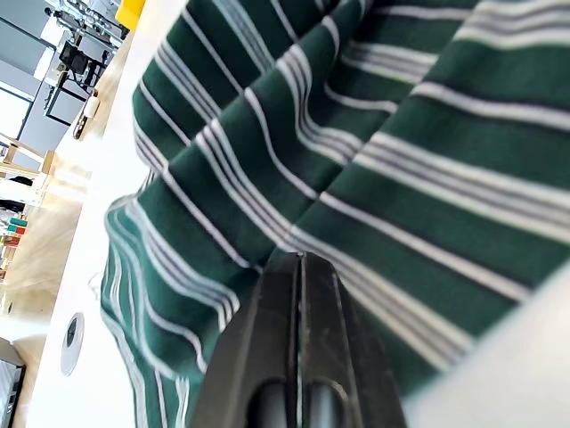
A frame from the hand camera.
Of the two, the spot at (494, 267) and the spot at (69, 341), the one nearest the camera is the spot at (494, 267).
The scene depth at the spot at (397, 176) is 87 mm.
From the viewpoint of this photo, the spot at (537, 95) is 85 mm away.
By my estimate, the spot at (405, 277) is 85 mm from the camera.
